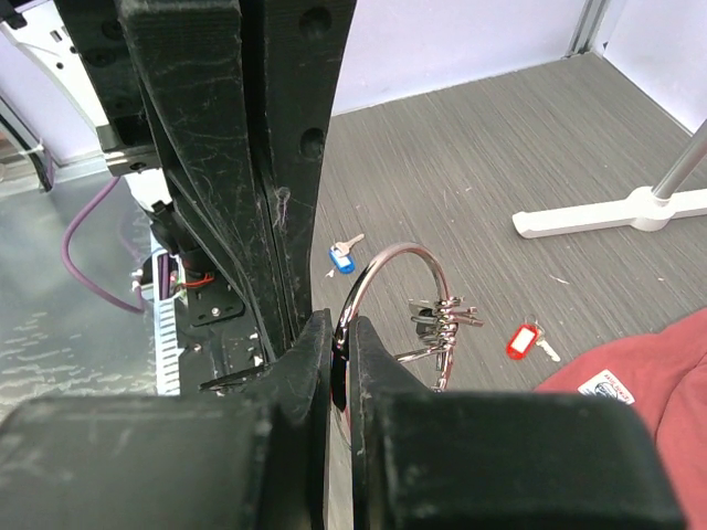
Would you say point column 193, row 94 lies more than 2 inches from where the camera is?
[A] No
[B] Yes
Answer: [B]
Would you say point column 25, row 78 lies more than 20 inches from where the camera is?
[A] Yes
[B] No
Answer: [A]
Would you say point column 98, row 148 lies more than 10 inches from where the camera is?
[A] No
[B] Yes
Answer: [B]
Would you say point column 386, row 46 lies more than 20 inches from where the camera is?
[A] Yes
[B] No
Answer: [A]
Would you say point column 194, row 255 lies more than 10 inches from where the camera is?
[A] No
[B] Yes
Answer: [B]
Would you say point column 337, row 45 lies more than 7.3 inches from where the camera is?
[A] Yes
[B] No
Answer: [B]
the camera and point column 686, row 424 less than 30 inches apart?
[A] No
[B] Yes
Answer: [B]
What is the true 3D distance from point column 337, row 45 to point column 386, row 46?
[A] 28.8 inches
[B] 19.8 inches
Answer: [A]
